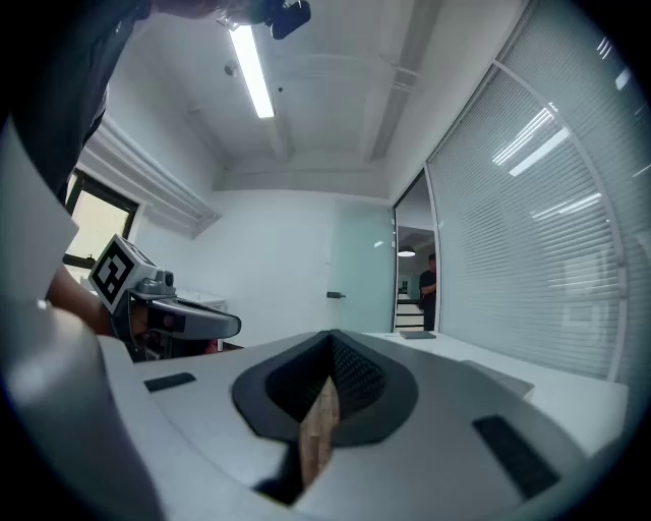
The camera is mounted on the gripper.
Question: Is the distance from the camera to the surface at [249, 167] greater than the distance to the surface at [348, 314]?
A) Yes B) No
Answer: A

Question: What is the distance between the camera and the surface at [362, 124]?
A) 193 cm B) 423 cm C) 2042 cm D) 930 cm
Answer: A

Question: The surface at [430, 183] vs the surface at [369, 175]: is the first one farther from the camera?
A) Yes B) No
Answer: B

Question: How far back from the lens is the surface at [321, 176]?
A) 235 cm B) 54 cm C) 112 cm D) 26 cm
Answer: A

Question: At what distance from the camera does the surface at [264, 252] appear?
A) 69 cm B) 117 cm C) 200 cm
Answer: C

